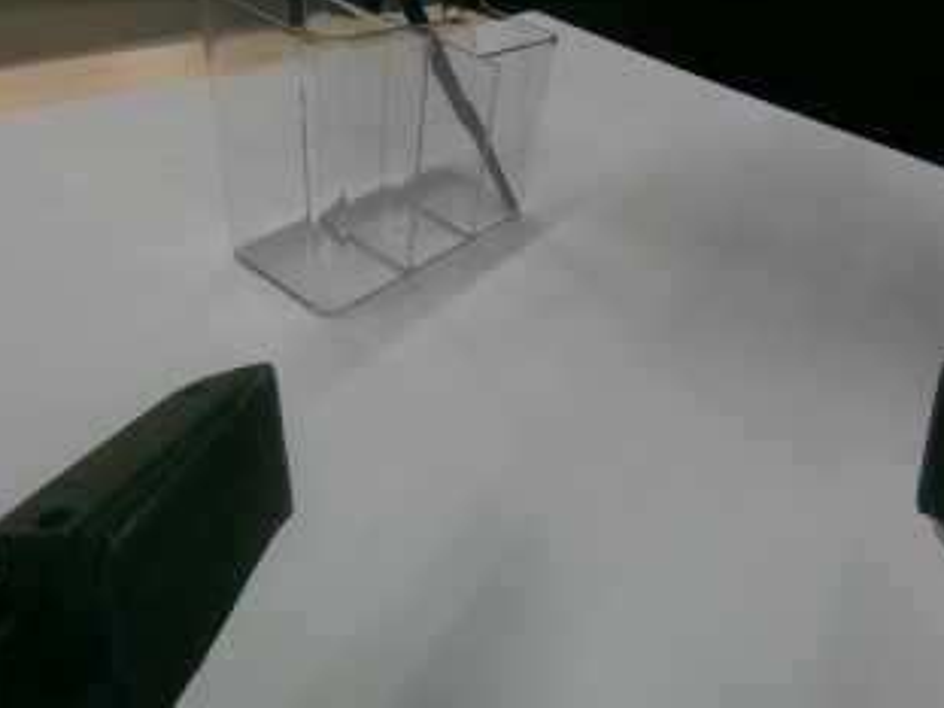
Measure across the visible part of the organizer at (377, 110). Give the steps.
Real size ≈ 13.0 cm
Edge pixels: (220, 145), (532, 145)
Apparent size = 532 - 220 = 312 px
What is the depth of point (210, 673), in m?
0.149
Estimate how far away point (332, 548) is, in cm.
17.8
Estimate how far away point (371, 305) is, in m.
0.256
